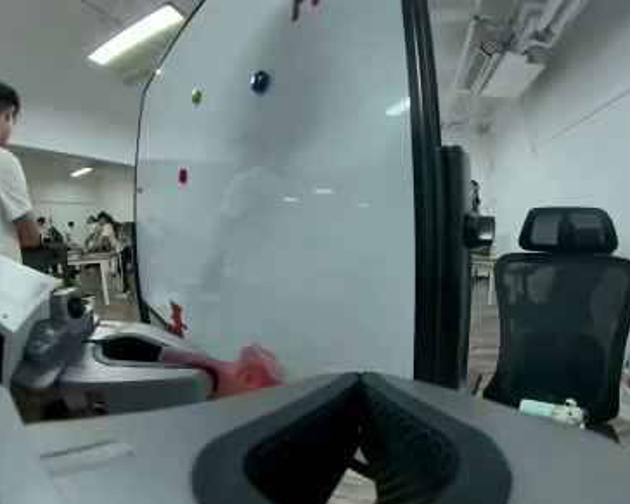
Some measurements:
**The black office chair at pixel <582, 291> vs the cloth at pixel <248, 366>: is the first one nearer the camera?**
Nope

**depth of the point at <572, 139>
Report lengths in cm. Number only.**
189.2

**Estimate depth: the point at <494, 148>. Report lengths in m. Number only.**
4.438

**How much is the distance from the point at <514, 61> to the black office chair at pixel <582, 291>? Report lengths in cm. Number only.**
302.9

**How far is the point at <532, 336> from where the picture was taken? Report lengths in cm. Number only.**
73.5

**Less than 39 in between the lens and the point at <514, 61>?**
Nope

